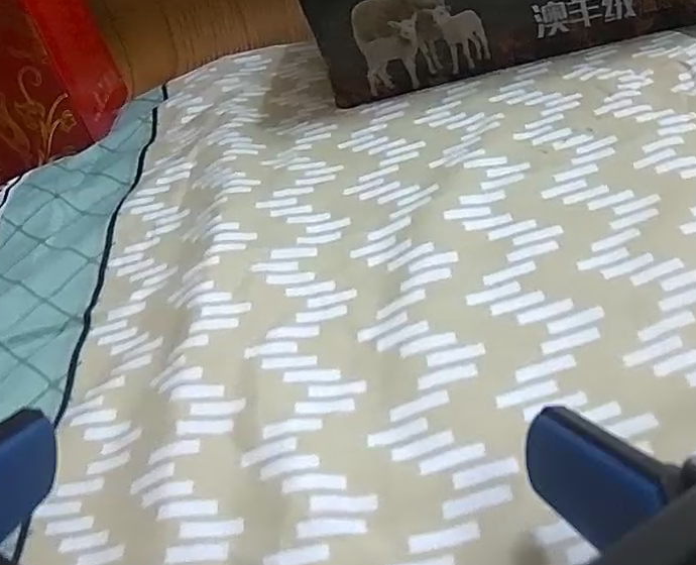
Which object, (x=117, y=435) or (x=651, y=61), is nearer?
(x=117, y=435)

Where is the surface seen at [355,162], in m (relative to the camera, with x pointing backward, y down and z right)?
(-0.301, -0.049, 0.003)

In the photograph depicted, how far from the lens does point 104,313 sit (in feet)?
0.891

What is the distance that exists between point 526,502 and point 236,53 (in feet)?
1.329

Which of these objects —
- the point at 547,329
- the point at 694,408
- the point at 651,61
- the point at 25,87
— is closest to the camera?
the point at 694,408

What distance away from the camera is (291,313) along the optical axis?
23.5 centimetres

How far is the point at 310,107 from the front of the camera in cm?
36.8

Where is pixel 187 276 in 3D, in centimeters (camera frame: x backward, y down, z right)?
(-26.3, -0.2, -5.8)

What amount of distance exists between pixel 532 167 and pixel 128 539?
181 millimetres

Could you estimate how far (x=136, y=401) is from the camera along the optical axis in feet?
0.742

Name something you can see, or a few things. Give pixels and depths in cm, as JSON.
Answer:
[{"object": "big bed", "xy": [384, 315], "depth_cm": 22.4}]

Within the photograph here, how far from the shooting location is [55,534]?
0.191 m

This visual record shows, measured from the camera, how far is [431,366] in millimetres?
202

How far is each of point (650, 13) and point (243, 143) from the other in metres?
0.204

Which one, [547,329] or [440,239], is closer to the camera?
[547,329]

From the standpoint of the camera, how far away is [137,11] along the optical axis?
0.478m

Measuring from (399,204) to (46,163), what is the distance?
0.258 meters

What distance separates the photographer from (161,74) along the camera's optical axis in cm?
49.9
